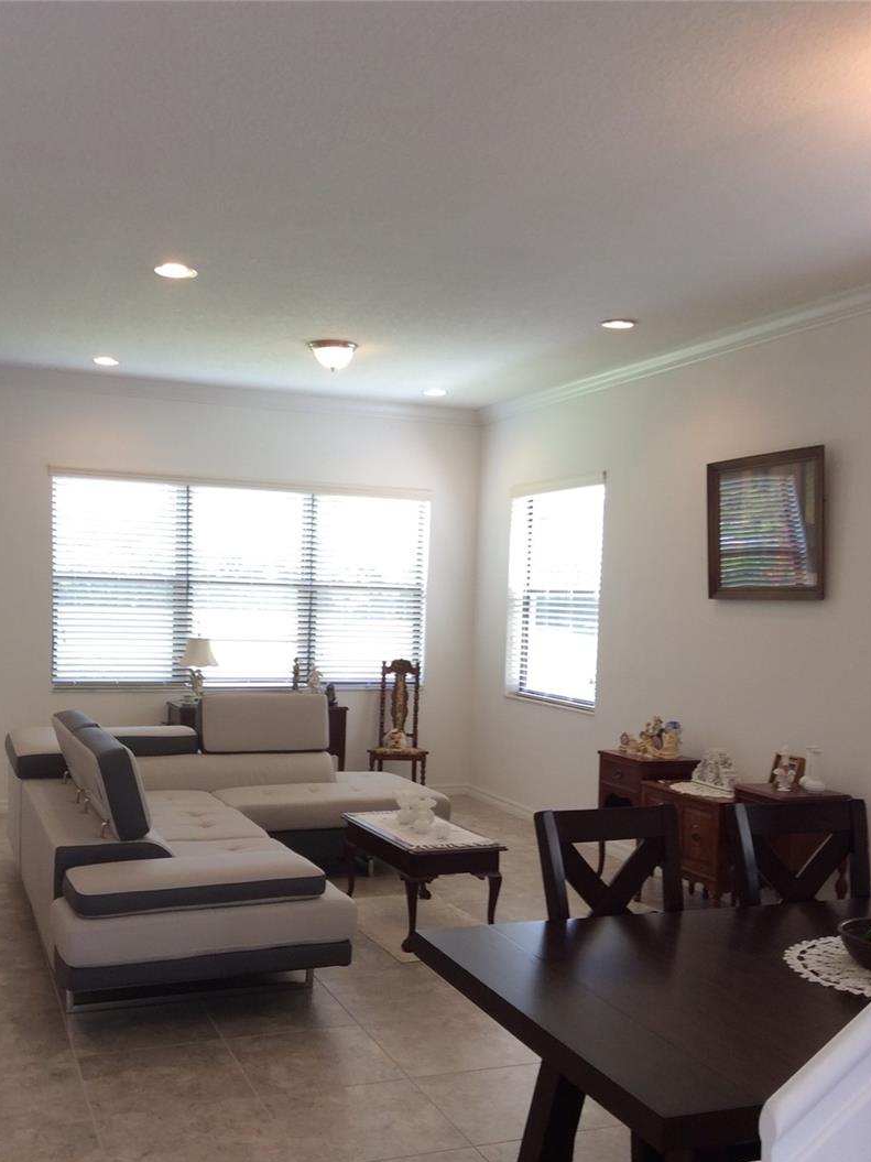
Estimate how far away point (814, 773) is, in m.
5.450
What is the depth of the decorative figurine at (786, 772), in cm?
557.6
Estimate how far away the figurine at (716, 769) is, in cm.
628.1
